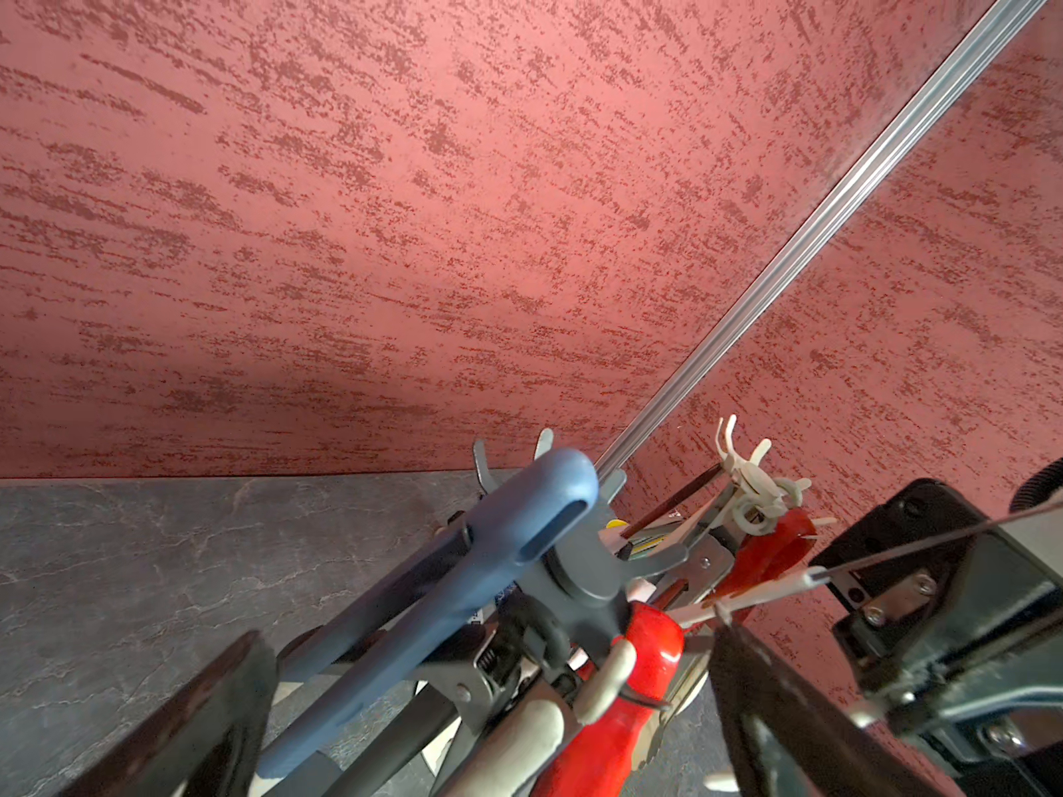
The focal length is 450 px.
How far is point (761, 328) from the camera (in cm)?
78.9
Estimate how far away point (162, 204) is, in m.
0.344
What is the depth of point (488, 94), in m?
0.383
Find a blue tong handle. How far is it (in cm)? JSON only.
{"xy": [478, 554], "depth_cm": 11.9}
